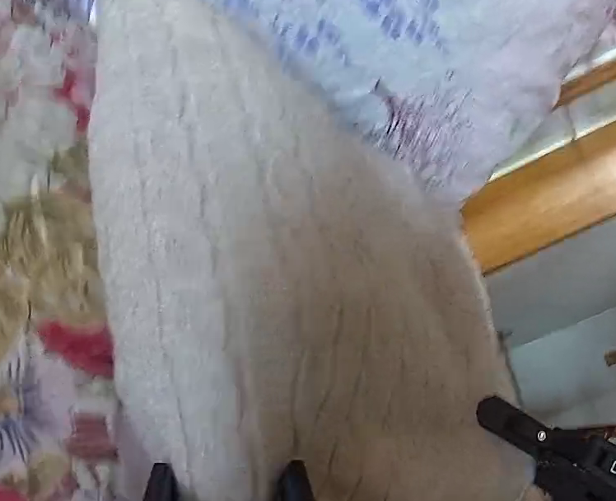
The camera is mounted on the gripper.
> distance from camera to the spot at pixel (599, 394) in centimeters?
446.9 centimetres.
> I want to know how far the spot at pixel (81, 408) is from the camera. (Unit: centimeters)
12.1 centimetres.
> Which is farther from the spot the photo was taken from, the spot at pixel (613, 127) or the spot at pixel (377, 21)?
The spot at pixel (613, 127).
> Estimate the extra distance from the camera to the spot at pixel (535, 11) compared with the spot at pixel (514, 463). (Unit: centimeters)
7.8 centimetres.
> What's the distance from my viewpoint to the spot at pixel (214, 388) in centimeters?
11.4 centimetres.
